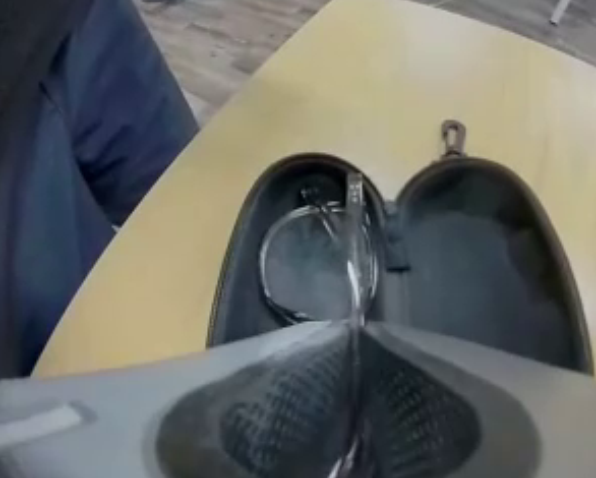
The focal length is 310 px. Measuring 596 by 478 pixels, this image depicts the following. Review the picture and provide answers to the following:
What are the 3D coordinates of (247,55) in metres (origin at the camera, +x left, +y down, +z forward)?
(0.275, -0.862, 1.315)

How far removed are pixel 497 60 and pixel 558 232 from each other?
0.162 metres

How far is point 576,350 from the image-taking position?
89 millimetres

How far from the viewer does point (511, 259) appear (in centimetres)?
12.1

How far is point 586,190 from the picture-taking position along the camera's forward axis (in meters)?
0.149

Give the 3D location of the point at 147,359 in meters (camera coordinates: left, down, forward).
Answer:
(0.079, 0.064, 0.159)

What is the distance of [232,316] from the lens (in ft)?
0.382

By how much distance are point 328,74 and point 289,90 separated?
0.034 m

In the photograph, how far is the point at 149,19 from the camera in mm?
1579

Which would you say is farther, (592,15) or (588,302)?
(592,15)

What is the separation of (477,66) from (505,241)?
0.556 ft

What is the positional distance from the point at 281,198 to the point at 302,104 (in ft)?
0.317

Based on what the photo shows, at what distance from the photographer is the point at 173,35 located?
1469 mm

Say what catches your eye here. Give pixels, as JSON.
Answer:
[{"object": "black glasses case", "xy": [489, 261]}]

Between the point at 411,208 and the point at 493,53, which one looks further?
the point at 493,53

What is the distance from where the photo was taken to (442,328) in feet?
0.409

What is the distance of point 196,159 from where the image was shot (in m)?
0.199
